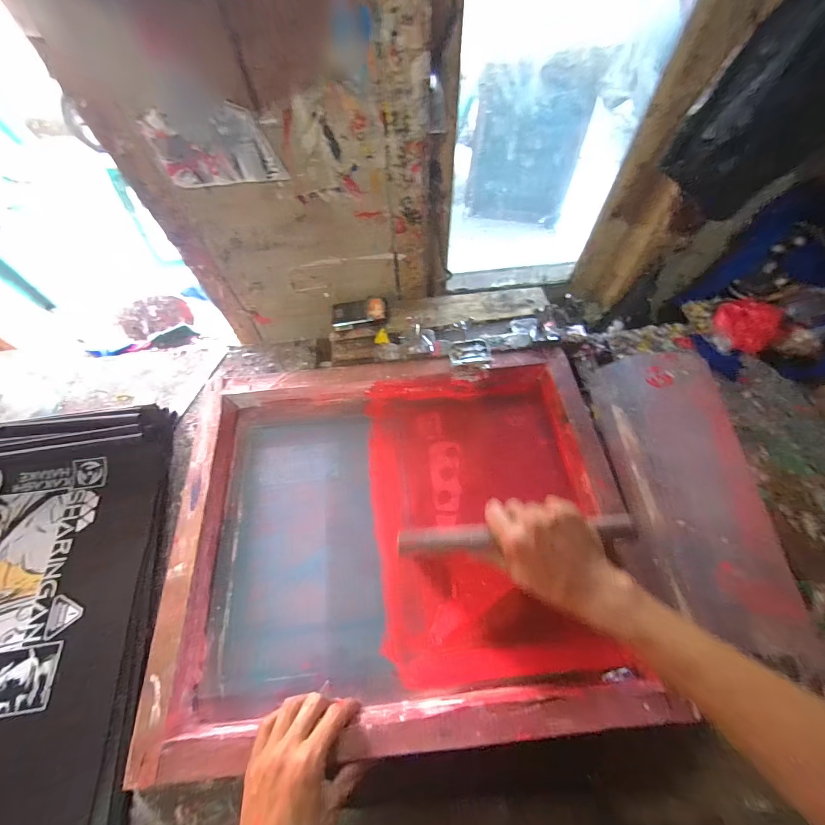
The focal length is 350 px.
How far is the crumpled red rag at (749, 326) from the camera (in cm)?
58.8
